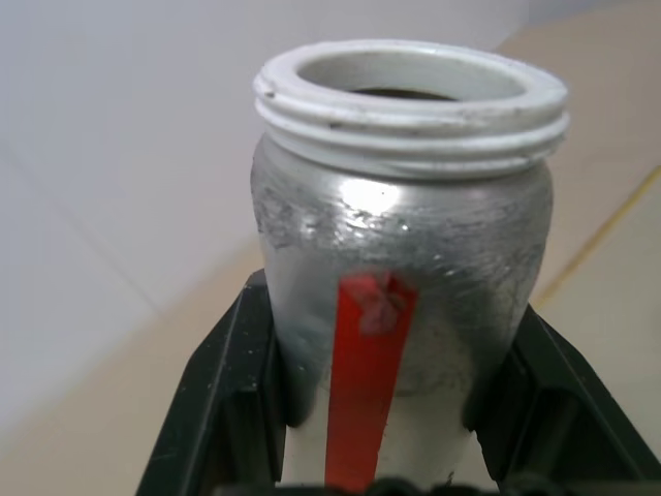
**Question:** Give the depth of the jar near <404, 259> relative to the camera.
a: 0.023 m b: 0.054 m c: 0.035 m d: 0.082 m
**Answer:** b

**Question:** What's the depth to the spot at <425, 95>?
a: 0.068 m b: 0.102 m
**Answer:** a

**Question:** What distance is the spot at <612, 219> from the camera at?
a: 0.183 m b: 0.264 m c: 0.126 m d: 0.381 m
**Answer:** b

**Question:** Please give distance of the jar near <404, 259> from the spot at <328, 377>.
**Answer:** 0.022 m

